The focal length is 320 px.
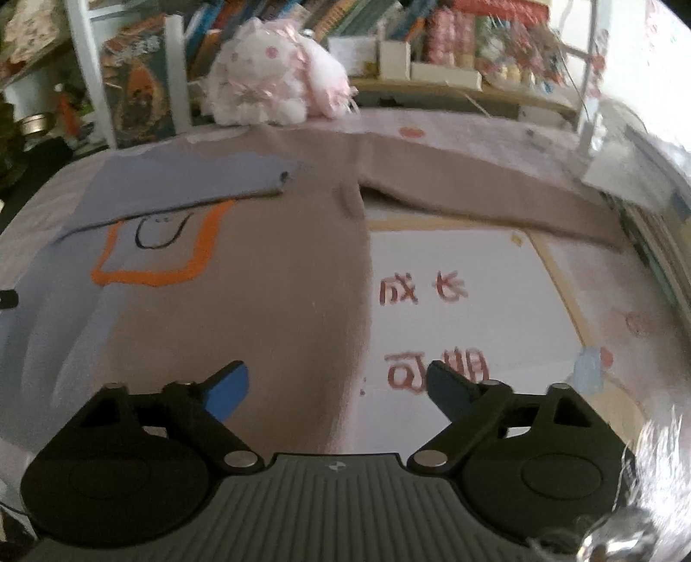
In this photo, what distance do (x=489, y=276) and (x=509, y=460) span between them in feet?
0.61

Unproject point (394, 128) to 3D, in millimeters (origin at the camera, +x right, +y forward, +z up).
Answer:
(83, 397, 218)

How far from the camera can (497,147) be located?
0.36 m

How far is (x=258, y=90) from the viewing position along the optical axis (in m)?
0.38

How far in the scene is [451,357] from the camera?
0.576 ft

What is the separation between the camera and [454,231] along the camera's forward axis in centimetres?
24.8

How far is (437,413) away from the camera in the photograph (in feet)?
0.51

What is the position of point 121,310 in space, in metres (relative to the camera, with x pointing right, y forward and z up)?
(-0.160, 0.205, -0.017)

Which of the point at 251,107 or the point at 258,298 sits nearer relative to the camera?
the point at 258,298

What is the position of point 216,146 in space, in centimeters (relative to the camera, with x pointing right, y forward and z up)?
(-15.6, 37.8, 18.7)

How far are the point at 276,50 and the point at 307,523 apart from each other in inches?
18.59

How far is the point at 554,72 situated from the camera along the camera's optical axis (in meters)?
0.39

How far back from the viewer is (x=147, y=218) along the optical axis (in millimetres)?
278

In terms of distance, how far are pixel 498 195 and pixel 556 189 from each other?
0.304ft

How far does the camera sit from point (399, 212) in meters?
0.27

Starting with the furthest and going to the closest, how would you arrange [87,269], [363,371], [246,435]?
[87,269]
[363,371]
[246,435]

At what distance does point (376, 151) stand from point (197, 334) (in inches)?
10.55

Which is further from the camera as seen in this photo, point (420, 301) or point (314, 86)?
point (314, 86)

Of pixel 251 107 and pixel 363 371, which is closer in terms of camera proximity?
pixel 363 371

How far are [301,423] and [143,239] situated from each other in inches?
8.84

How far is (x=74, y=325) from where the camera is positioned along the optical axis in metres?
0.20

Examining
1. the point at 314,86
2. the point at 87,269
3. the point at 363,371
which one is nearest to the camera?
the point at 363,371

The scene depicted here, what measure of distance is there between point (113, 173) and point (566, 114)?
0.78m
